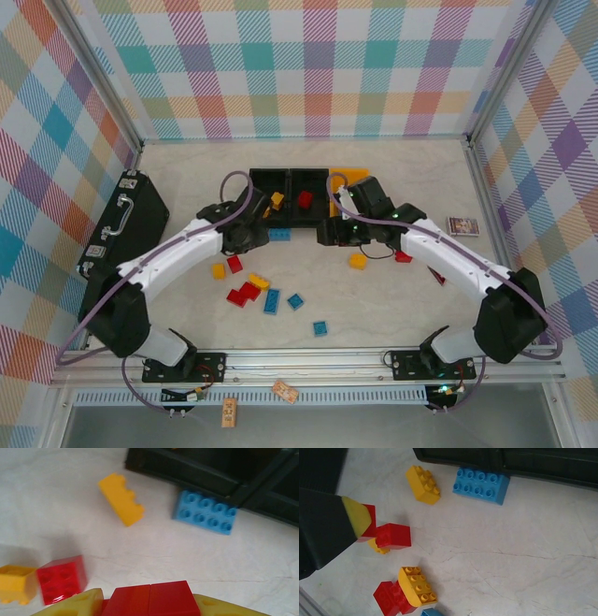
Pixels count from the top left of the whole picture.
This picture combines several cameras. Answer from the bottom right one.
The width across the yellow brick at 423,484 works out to 3cm.
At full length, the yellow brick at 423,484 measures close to 6cm.
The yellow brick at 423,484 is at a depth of 29cm.
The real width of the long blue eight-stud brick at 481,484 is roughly 3cm.
